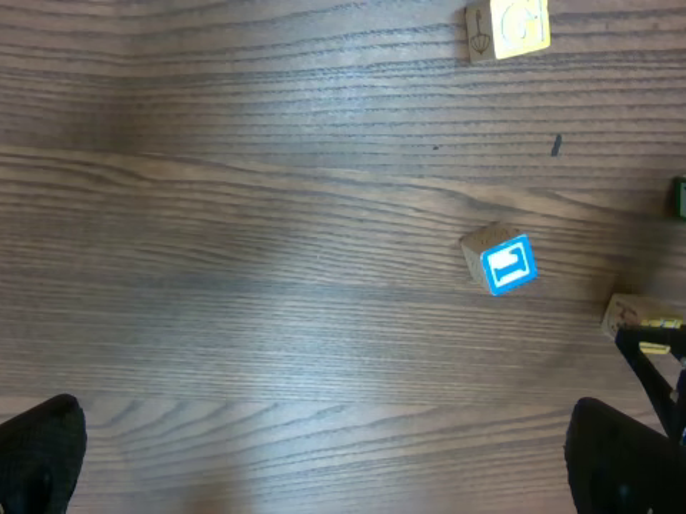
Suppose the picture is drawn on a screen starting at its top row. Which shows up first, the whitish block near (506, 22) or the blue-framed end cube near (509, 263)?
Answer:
the whitish block
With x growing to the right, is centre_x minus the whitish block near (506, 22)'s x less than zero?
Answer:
yes
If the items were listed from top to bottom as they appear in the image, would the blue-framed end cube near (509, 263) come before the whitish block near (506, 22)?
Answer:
no
